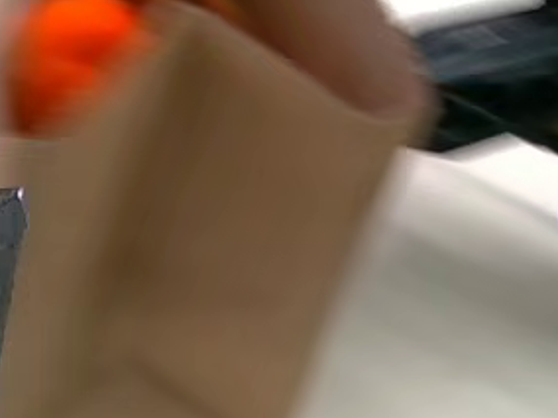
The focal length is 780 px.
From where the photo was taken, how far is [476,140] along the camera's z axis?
0.615 ft

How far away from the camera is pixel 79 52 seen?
7.40 inches

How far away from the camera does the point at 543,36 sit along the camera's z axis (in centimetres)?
18.7

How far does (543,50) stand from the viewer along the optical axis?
0.183m

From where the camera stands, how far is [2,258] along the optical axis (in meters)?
0.089

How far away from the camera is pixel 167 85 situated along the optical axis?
5.72 inches

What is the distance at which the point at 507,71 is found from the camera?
178mm

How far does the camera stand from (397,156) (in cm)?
15.4

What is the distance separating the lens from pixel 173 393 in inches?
8.61
